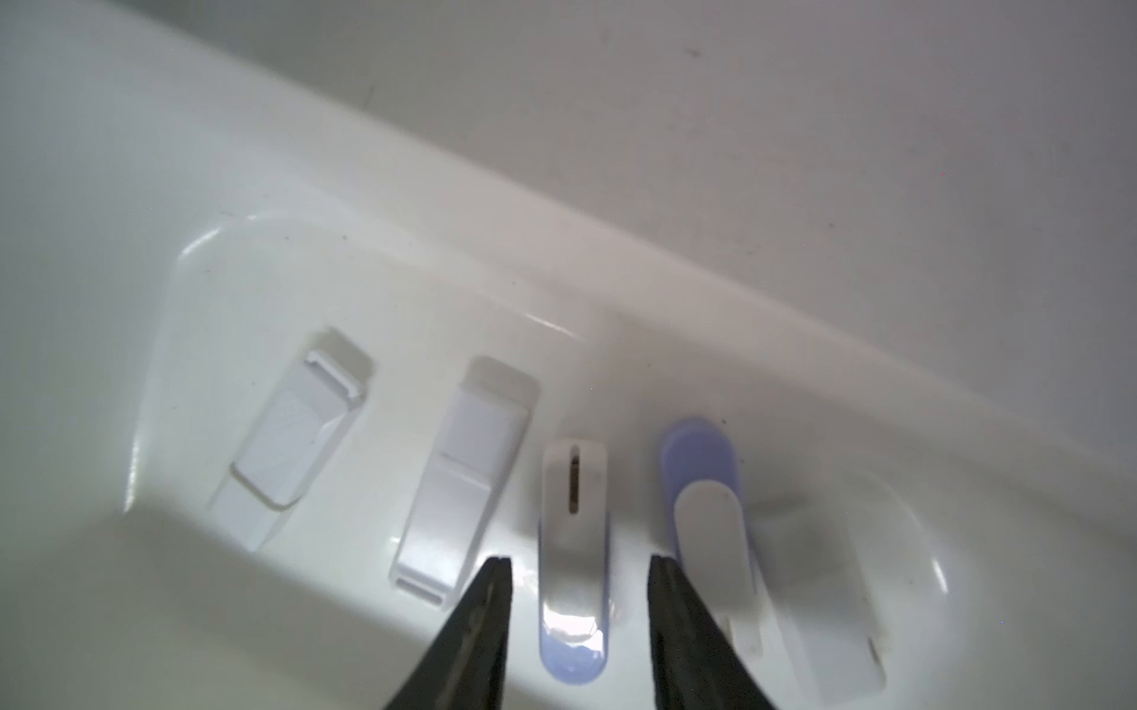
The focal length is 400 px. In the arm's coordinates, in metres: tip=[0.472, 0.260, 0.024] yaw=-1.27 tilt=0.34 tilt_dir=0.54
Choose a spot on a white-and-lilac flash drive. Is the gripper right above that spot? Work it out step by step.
White-and-lilac flash drive: pixel (573, 554)
Where the gripper would land: (570, 565)
Gap right in the image ≈ 0.000 m
Gap up in the image ≈ 0.003 m
Image right, in the arm's axes = (cos(yaw), sin(yaw)) = (cos(-1.27), sin(-1.27)) = (0.296, -0.955)
Image up, in the arm's axes = (-sin(yaw), cos(yaw)) = (0.955, 0.296)
Move = gap right · image right + gap up · image up = 0.000 · (0.296, -0.955) + 0.003 · (0.955, 0.296) = (0.003, 0.001) m
Goal = tip + move = (0.472, 0.260) + (0.003, 0.001) = (0.475, 0.261) m
Length of the move = √(0.003² + 0.001²) = 0.003 m
Lined up (within 0.02 m)? 0.003 < 0.02, so yes
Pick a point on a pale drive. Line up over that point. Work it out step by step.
Pale drive: pixel (461, 486)
Where the gripper would land: (570, 565)
Gap right in the image ≈ -0.031 m
Gap up in the image ≈ 0.015 m
Image right, in the arm's axes = (cos(yaw), sin(yaw)) = (cos(-1.27), sin(-1.27)) = (0.296, -0.955)
Image up, in the arm's axes = (-sin(yaw), cos(yaw)) = (0.955, 0.296)
Move = gap right · image right + gap up · image up = -0.031 · (0.296, -0.955) + 0.015 · (0.955, 0.296) = (0.005, 0.034) m
Goal = tip + move = (0.472, 0.260) + (0.005, 0.034) = (0.477, 0.294) m
Length of the move = √(0.005² + 0.034²) = 0.034 m
Lined up already (within 0.02 m)? 0.034 ≥ 0.02, so no
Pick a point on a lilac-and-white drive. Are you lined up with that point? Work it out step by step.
Lilac-and-white drive: pixel (708, 510)
Where the gripper would land: (570, 565)
Gap right in the image ≈ 0.032 m
Gap up in the image ≈ 0.016 m
Image right, in the arm's axes = (cos(yaw), sin(yaw)) = (cos(-1.27), sin(-1.27)) = (0.296, -0.955)
Image up, in the arm's axes = (-sin(yaw), cos(yaw)) = (0.955, 0.296)
Move = gap right · image right + gap up · image up = 0.032 · (0.296, -0.955) + 0.016 · (0.955, 0.296) = (0.025, -0.026) m
Goal = tip + move = (0.472, 0.260) + (0.025, -0.026) = (0.497, 0.234) m
Length of the move = √(0.025² + (-0.026)²) = 0.036 m
Lined up (within 0.02 m)? 0.036 ≥ 0.02, so no
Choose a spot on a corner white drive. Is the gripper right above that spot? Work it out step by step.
Corner white drive: pixel (289, 448)
Where the gripper would land: (570, 565)
Gap right in the image ≈ -0.079 m
Gap up in the image ≈ 0.023 m
Image right, in the arm's axes = (cos(yaw), sin(yaw)) = (cos(-1.27), sin(-1.27)) = (0.296, -0.955)
Image up, in the arm's axes = (-sin(yaw), cos(yaw)) = (0.955, 0.296)
Move = gap right · image right + gap up · image up = -0.079 · (0.296, -0.955) + 0.023 · (0.955, 0.296) = (-0.001, 0.082) m
Goal = tip + move = (0.472, 0.260) + (-0.001, 0.082) = (0.471, 0.342) m
Length of the move = √((-0.001)² + 0.082²) = 0.082 m
Lined up (within 0.02 m)? 0.082 ≥ 0.02, so no
